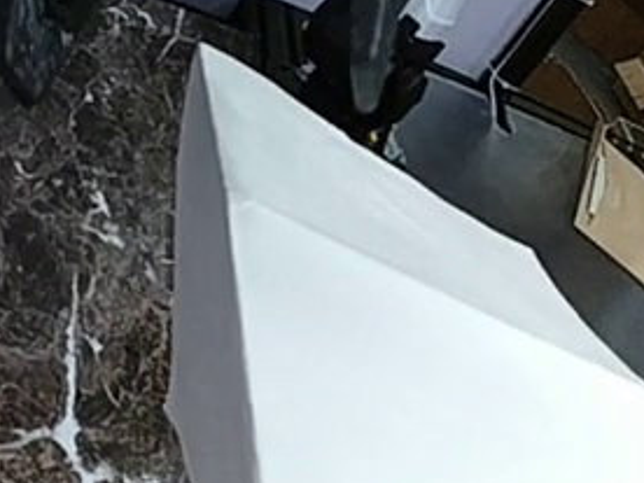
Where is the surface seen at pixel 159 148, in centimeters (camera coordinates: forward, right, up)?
(54.3, -11.2, 6.4)

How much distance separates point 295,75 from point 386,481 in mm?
621

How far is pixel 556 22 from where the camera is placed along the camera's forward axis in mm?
782

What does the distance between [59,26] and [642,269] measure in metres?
0.746

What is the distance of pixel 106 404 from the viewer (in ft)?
1.311

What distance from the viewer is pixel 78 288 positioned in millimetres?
436

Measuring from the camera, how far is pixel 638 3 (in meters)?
3.392

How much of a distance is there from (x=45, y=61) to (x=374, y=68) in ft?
0.187

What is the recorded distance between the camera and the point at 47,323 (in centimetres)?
41.1

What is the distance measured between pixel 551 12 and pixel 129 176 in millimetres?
486

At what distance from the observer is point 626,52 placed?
351.5cm

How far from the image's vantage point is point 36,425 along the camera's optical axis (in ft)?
1.218

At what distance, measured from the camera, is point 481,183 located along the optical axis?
0.725 m

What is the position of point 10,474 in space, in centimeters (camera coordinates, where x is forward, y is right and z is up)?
(34.8, -14.3, -11.3)

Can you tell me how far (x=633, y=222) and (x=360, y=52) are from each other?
78.0cm

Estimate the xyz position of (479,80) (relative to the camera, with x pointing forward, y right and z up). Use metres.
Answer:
(0.848, 0.173, 0.171)

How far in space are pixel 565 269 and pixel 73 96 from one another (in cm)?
44.9

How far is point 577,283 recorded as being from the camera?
2.307 ft
